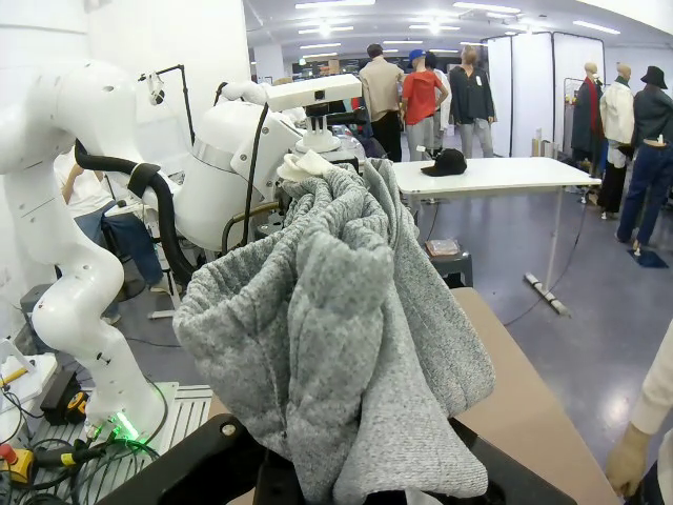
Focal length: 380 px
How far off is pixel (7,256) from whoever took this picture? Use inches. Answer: 78.6 inches
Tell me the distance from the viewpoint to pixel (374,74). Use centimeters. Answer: 372.2 centimeters
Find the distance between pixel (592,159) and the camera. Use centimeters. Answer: 337.5 centimeters
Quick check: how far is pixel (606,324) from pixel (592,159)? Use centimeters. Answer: 238.9 centimeters
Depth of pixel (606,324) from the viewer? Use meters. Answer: 1.904 meters
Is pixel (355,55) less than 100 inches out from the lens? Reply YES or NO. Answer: NO
